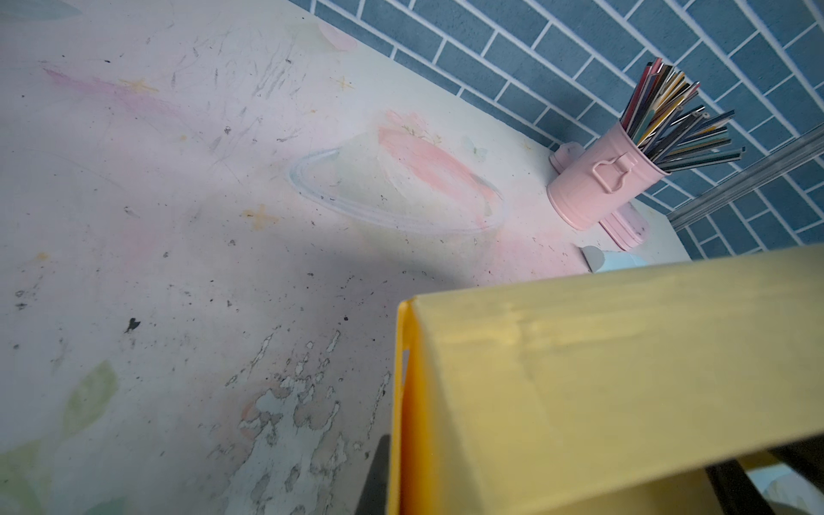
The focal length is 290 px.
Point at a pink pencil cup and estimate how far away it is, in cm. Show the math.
Position in the image: (613, 172)
Endpoints: (580, 156), (622, 204)
Apparent size = √((622 − 580)² + (204 − 156)²) = 64 px
True size ≈ 8.6 cm
Depth = focal length × true size ÷ apparent size = 290 × 8.6 ÷ 64 = 39.0 cm
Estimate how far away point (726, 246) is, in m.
0.650
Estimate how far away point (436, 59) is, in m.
0.462
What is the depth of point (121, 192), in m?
0.187
